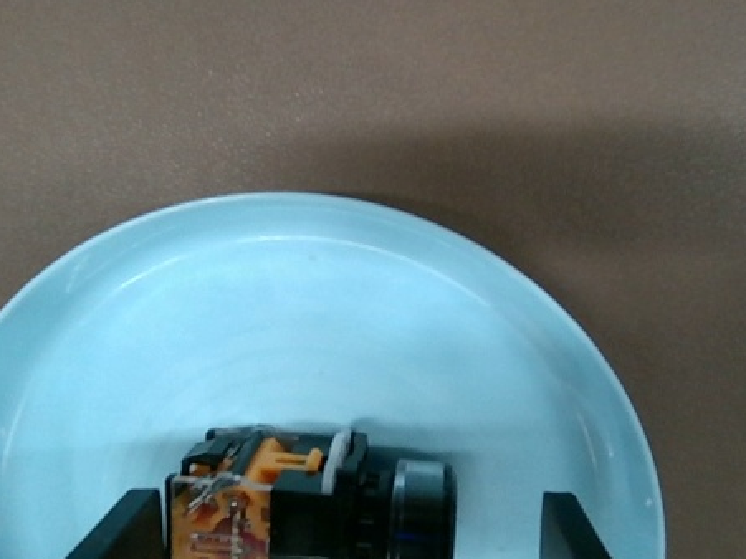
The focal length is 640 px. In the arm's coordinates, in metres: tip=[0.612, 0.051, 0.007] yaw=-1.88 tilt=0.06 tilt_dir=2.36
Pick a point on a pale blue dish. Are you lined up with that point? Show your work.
Pale blue dish: at (57, 361)
Spot straight below the gripper: (352, 527)
Gap right in the image ≈ -0.074 m
Gap up in the image ≈ 0.045 m
Image right, in the arm's axes = (cos(yaw), sin(yaw)) = (cos(-1.88), sin(-1.88)) = (-0.304, -0.953)
Image up, in the arm's axes = (-sin(yaw), cos(yaw)) = (0.953, -0.304)
Move = gap right * image right + gap up * image up = -0.074 * (-0.304, -0.953) + 0.045 * (0.953, -0.304) = (0.065, 0.057) m
Target = tip + move = (0.612, 0.051) + (0.065, 0.057) = (0.677, 0.108) m
Length of the move = sqrt(0.065^2 + 0.057^2) = 0.086 m
Lined up (within 0.02 m)? 0.086 >= 0.02, so no
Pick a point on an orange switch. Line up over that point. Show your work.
Orange switch: at (310, 525)
Spot straight below the gripper: (352, 527)
Gap right in the image ≈ -0.008 m
Gap up in the image ≈ 0.011 m
Image right, in the arm's axes = (cos(yaw), sin(yaw)) = (cos(-1.88), sin(-1.88)) = (-0.304, -0.953)
Image up, in the arm's axes = (-sin(yaw), cos(yaw)) = (0.953, -0.304)
Move = gap right * image right + gap up * image up = -0.008 * (-0.304, -0.953) + 0.011 * (0.953, -0.304) = (0.013, 0.004) m
Target = tip + move = (0.612, 0.051) + (0.013, 0.004) = (0.625, 0.055) m
Length of the move = sqrt(0.013^2 + 0.004^2) = 0.014 m
Already lined up (within 0.02 m)? 0.014 < 0.02, so yes
